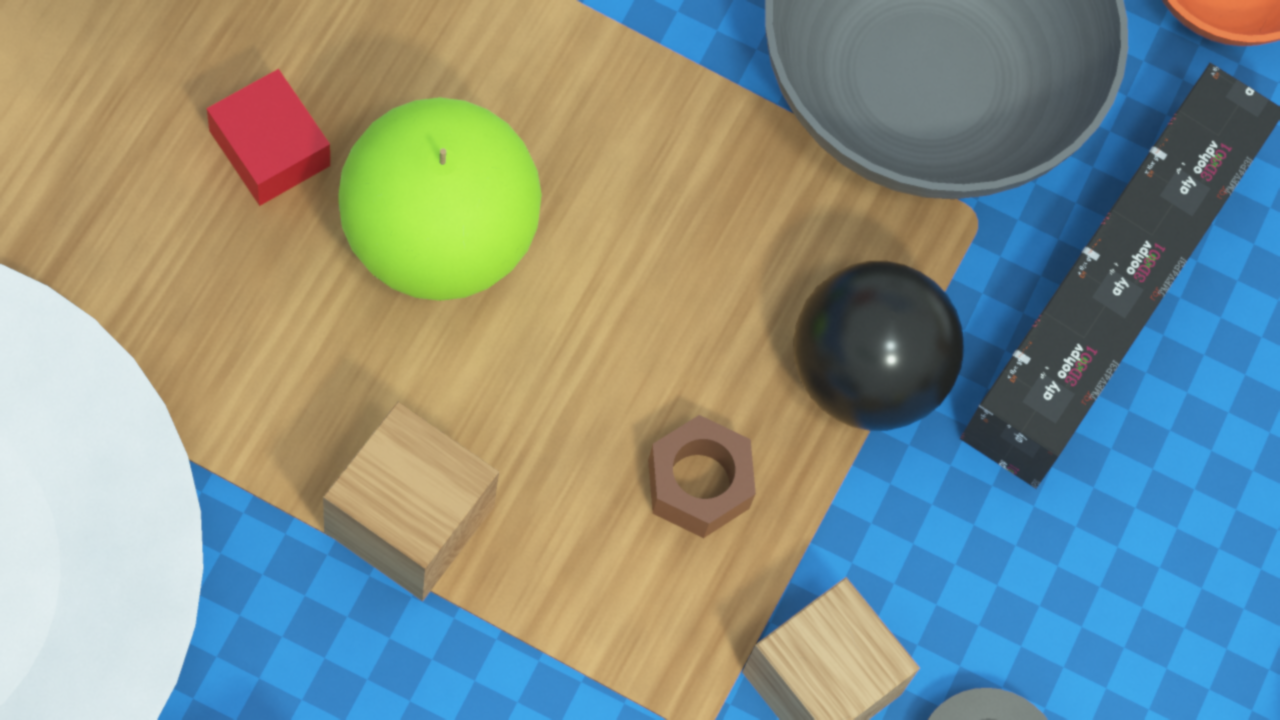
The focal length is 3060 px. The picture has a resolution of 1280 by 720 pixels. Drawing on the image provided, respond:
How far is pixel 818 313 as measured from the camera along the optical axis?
117.6cm

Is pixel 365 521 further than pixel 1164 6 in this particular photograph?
No

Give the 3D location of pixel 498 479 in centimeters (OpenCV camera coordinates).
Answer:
(-5.5, 4.7, 119.8)

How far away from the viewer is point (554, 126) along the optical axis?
1251 millimetres

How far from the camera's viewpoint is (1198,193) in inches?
48.06

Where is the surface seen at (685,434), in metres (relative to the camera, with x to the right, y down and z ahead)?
(0.018, 0.029, 1.189)

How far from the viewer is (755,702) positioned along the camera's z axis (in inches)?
46.39

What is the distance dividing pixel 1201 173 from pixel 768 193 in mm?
174

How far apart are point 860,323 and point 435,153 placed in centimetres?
17.4

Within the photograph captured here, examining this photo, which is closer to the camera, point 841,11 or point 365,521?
point 365,521

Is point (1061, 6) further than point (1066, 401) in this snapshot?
Yes

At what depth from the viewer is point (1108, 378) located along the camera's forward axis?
3.906ft

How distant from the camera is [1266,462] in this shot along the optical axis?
1.23 meters

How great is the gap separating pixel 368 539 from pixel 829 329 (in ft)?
0.63

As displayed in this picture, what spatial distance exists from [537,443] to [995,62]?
0.837ft

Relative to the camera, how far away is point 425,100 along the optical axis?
1189 mm

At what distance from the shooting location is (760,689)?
1173mm
